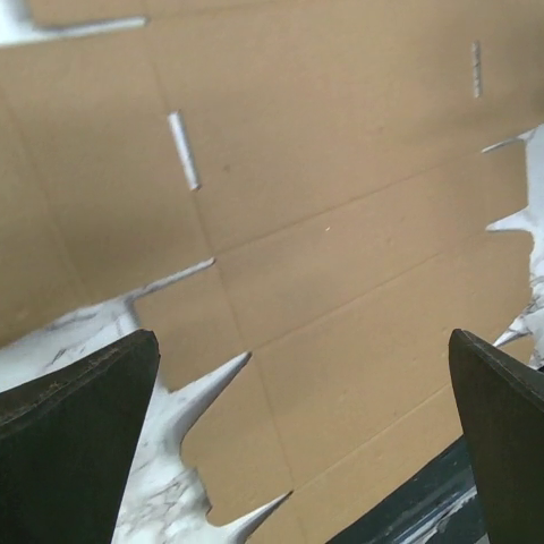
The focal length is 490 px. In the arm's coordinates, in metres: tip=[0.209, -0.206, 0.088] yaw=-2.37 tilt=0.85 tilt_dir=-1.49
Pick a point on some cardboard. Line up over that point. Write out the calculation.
Cardboard: at (28, 210)
Spot straight below the gripper: (202, 285)
Error right in the image ≈ -0.060 m
Error up in the image ≈ 0.036 m
Image right, in the arm's axes = (cos(yaw), sin(yaw)) = (cos(-2.37), sin(-2.37)) = (-0.717, -0.697)
Image up, in the arm's axes = (-sin(yaw), cos(yaw)) = (0.697, -0.717)
Move = error right × image right + error up × image up = -0.060 × (-0.717, -0.697) + 0.036 × (0.697, -0.717) = (0.068, 0.016) m
Goal = tip + move = (0.209, -0.206) + (0.068, 0.016) = (0.277, -0.190) m
Length of the move = √(0.068² + 0.016²) = 0.070 m
Already lined up (within 0.02 m)? 0.070 ≥ 0.02, so no
